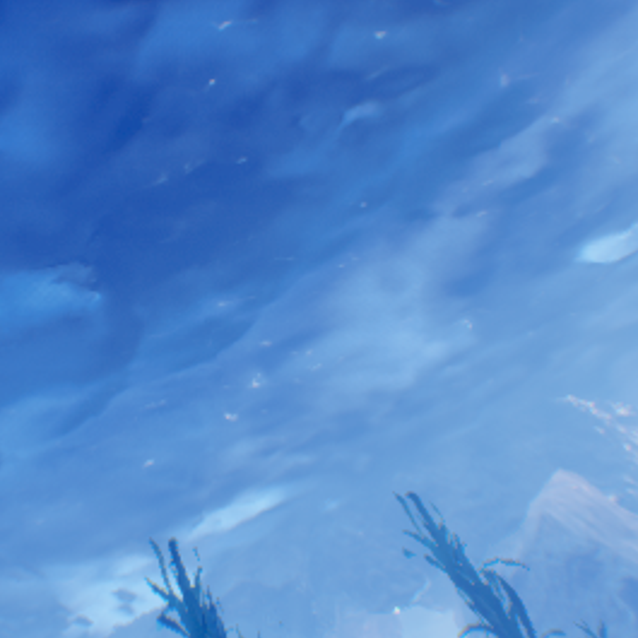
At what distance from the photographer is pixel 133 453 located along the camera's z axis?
47.7ft

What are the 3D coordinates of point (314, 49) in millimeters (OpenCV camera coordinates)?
(-96, -3253, 9162)

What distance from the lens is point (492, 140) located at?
12.1m

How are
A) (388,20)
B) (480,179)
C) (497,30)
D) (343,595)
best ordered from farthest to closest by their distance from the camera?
(343,595) → (480,179) → (497,30) → (388,20)

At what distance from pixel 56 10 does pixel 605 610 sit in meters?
14.5

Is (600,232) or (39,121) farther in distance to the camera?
(600,232)

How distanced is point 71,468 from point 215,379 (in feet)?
10.5

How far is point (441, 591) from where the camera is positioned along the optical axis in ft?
74.9

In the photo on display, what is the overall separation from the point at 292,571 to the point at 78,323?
11206mm

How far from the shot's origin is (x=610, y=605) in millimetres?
15837

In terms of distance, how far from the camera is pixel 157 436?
1446 centimetres

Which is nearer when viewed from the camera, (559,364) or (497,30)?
(497,30)

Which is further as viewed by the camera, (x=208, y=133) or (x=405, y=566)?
(x=405, y=566)

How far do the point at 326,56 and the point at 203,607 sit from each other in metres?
6.37

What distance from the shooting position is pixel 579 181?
1413 centimetres

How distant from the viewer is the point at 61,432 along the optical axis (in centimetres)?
1291

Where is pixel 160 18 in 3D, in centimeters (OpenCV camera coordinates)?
(-171, -322, 785)

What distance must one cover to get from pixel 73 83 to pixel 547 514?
13.2 meters

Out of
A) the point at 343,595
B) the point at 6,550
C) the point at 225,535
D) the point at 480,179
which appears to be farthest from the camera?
the point at 343,595

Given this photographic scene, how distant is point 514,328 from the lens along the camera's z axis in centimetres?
1754

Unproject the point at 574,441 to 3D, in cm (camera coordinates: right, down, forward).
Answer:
(620, 300, 2092)

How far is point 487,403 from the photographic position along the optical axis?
20173mm

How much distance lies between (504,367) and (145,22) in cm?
1329
